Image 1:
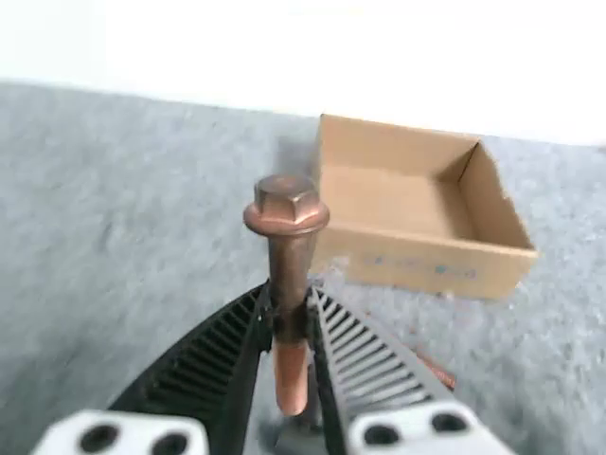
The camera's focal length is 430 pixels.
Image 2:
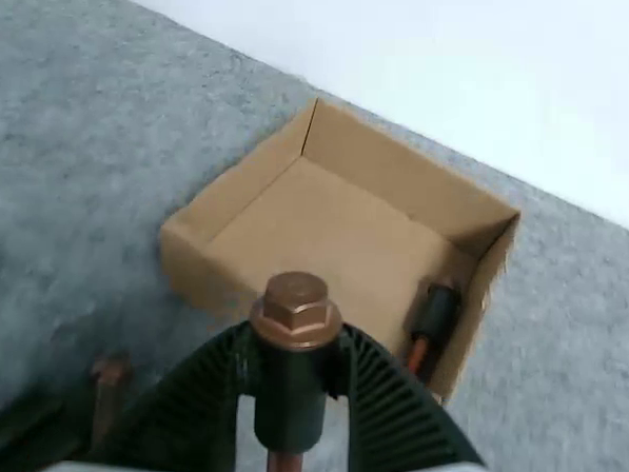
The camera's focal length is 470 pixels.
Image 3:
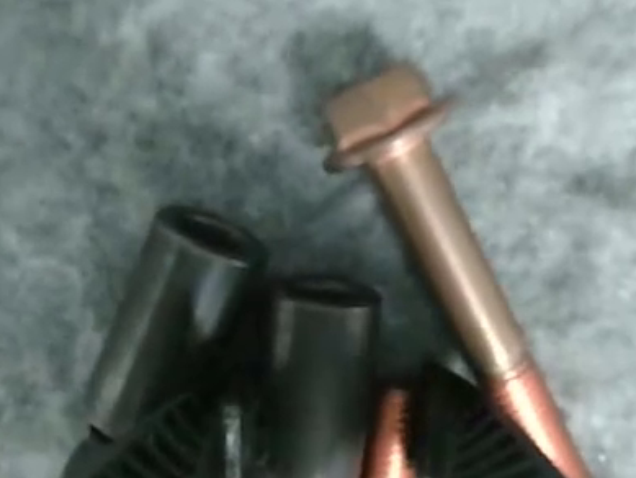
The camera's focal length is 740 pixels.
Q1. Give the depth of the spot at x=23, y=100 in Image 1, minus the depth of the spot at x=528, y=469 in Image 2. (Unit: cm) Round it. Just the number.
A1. 18

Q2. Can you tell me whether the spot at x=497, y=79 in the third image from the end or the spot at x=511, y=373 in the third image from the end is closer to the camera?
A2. spot at x=511, y=373 in the third image from the end

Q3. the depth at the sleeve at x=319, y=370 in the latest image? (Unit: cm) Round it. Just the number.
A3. 10

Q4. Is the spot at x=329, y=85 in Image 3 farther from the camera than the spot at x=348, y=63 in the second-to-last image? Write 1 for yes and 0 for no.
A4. 0

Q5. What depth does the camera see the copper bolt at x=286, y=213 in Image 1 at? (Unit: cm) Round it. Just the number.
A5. 11

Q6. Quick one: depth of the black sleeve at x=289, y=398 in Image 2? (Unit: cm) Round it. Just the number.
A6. 11

